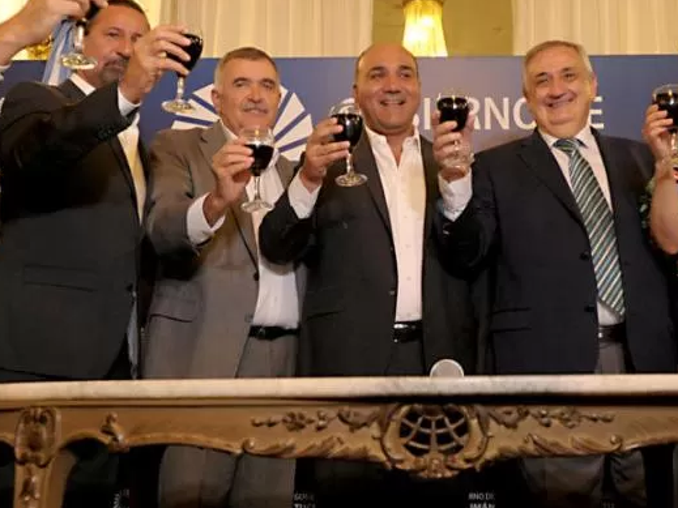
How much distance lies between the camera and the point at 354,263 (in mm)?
2431

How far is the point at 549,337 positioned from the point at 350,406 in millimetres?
895

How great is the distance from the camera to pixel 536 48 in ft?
8.65

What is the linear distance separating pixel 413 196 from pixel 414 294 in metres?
0.28

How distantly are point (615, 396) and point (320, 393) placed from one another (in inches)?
16.5

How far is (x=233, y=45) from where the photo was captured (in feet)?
17.6

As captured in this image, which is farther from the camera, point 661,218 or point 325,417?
point 661,218

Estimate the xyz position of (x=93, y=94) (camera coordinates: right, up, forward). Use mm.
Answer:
(-481, 314, 2049)

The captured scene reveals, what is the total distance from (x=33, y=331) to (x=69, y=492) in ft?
1.39

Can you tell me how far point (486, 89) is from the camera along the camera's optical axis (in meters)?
3.78

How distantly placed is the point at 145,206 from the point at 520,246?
911 mm

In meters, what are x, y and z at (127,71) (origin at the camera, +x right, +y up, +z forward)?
(-0.41, 0.36, 2.03)

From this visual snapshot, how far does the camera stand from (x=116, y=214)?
7.37 feet

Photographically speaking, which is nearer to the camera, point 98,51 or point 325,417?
point 325,417

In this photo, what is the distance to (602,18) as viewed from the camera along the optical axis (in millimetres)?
5289

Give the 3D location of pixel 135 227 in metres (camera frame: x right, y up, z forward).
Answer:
(-0.44, 0.06, 2.27)

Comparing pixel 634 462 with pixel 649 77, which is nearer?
pixel 634 462

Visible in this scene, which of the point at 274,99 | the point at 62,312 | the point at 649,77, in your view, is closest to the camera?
the point at 62,312

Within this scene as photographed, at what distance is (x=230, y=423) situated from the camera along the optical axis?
4.97 ft

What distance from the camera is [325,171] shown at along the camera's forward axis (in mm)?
2362

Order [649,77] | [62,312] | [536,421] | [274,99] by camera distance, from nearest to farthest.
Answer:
[536,421]
[62,312]
[274,99]
[649,77]

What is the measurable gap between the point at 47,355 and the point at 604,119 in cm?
236

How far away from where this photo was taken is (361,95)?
8.77 ft
